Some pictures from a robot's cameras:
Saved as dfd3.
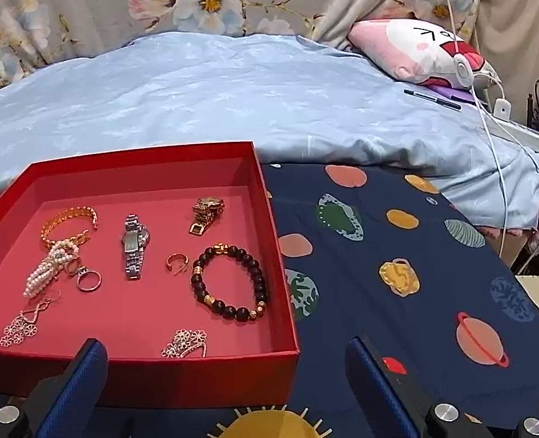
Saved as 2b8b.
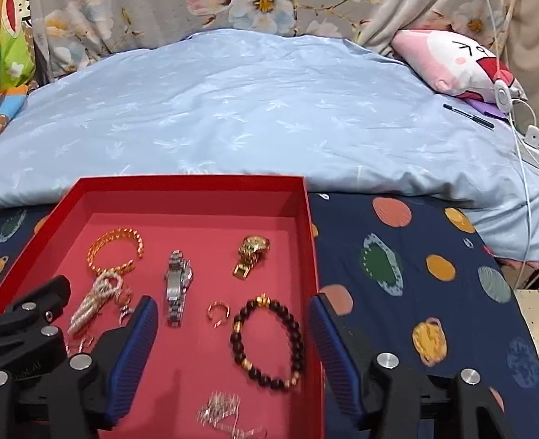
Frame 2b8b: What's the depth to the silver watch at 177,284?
Maybe 22.5 cm.
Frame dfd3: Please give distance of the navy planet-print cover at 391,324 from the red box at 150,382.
I'd say 15.5 cm.
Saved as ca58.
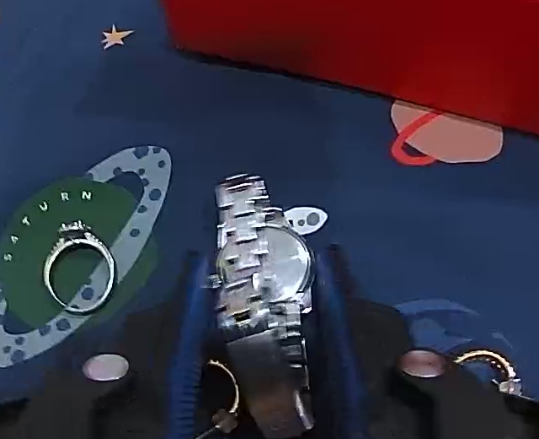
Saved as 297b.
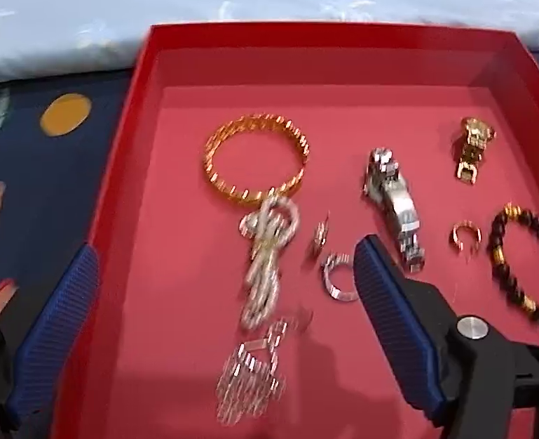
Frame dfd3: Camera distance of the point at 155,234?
That's 28.2 cm.
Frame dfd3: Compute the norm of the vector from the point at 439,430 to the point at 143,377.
About 12.2 cm apart.
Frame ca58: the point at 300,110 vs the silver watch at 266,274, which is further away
I think the point at 300,110.
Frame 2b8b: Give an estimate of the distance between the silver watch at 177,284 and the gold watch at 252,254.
My estimate is 6.5 cm.
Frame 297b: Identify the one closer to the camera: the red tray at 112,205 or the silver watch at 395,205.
the red tray
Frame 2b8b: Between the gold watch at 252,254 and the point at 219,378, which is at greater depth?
Probably the gold watch at 252,254.
